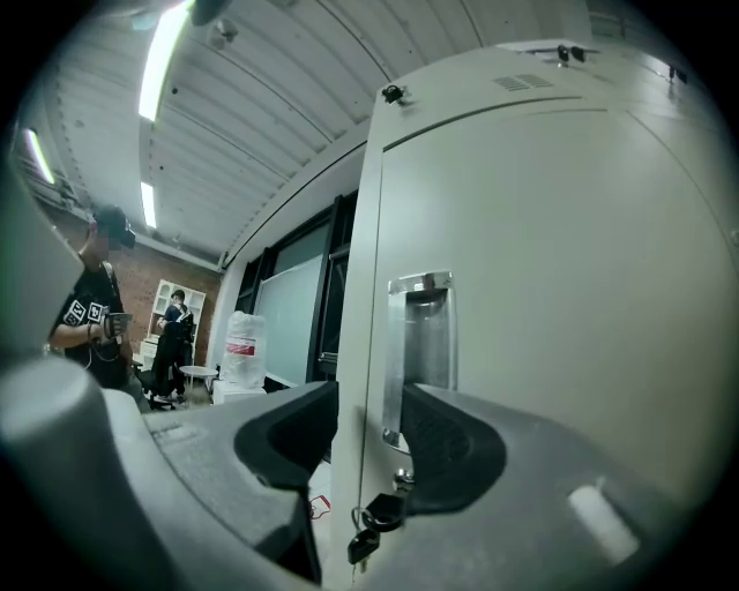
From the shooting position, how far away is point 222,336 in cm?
259.8

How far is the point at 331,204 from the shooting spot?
1775 mm

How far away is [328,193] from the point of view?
162.0cm

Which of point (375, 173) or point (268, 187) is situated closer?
point (375, 173)

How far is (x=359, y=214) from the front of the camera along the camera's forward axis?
168 millimetres

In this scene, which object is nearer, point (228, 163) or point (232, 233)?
point (228, 163)

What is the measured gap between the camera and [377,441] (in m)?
0.093

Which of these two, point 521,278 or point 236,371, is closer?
point 521,278

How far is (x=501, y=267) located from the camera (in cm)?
8.1

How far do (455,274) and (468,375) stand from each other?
5.6 cm

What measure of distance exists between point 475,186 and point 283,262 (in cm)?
267.7

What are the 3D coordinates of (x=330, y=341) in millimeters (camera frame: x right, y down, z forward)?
(-295, 345, 1260)

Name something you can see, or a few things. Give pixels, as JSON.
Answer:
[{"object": "recessed metal handle", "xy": [417, 345]}]

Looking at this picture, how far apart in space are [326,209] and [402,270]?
2.024 metres

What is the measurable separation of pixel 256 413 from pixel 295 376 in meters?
1.657

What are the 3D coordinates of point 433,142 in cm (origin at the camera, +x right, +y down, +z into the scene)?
(6.3, -15.3, 13.6)

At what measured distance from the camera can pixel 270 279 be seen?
2.315 meters

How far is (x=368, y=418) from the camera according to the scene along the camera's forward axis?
101 mm
